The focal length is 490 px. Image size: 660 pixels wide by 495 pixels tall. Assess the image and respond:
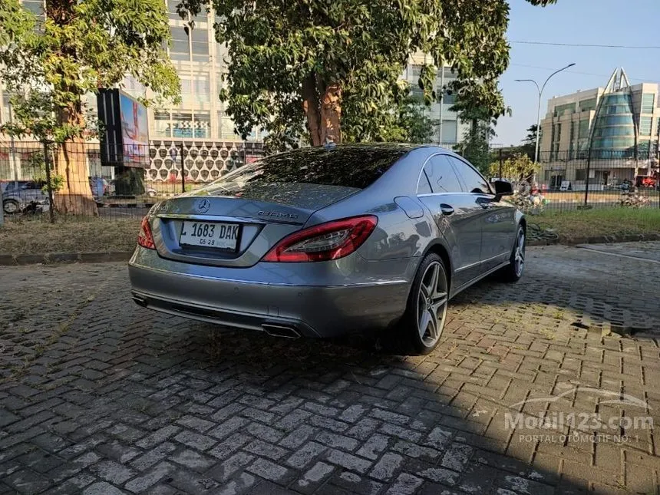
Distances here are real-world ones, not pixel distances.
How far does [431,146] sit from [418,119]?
2505cm

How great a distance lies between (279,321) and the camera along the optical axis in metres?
2.75

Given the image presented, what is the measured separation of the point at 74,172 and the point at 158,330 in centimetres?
1216

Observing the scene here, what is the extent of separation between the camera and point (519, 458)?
229cm

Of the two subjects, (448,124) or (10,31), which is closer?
(10,31)

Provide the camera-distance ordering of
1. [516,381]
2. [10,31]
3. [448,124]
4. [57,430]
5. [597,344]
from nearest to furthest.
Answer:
[57,430]
[516,381]
[597,344]
[10,31]
[448,124]

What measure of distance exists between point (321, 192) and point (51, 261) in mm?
6473

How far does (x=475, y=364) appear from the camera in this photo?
11.3 ft

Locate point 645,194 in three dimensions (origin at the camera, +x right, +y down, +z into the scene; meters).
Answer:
(13.27, -2.23, 20.80)

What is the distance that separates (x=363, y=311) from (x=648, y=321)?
3.09 meters

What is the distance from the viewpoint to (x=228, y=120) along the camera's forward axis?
1777 inches

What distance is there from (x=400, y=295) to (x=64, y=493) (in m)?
2.01

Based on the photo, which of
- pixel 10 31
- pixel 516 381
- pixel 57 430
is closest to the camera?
pixel 57 430

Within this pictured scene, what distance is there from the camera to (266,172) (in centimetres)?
382

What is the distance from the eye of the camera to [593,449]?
2.38m

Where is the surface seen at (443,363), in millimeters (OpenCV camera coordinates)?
(794, 808, 3449)

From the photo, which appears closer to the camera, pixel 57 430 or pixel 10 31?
pixel 57 430

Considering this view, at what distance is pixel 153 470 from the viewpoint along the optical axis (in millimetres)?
2189

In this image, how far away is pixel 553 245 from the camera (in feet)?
32.7

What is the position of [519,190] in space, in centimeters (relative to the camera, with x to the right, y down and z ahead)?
(600, -180, 1570)

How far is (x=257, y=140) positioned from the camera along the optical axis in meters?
44.4

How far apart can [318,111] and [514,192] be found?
5230 mm
